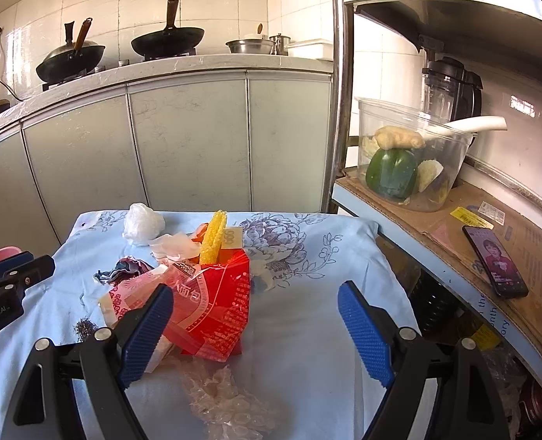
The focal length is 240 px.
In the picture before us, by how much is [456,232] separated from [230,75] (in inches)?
29.71

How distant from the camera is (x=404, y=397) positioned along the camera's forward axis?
0.044 meters

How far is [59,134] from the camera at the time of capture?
488mm

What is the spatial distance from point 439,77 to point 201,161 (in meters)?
0.757

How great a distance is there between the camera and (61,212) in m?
0.597

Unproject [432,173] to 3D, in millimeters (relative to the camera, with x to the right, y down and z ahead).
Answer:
(272, -76, 331)

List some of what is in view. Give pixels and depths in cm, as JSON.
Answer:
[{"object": "red wrapper", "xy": [216, 306], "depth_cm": 18.1}]

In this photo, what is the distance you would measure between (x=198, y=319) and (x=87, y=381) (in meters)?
0.131

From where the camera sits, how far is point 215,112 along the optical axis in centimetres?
72.6

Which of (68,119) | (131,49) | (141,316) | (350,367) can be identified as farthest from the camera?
(131,49)

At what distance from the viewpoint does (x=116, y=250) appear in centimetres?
30.9

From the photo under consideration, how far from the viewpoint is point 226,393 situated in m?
0.141

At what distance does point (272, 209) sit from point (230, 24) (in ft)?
3.486

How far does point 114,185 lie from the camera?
669 millimetres

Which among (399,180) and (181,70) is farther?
(181,70)

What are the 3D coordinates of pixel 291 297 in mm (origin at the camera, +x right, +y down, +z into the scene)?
(24, 88, 262)

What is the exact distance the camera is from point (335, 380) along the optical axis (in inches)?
6.94

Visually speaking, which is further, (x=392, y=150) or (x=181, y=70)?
(x=181, y=70)
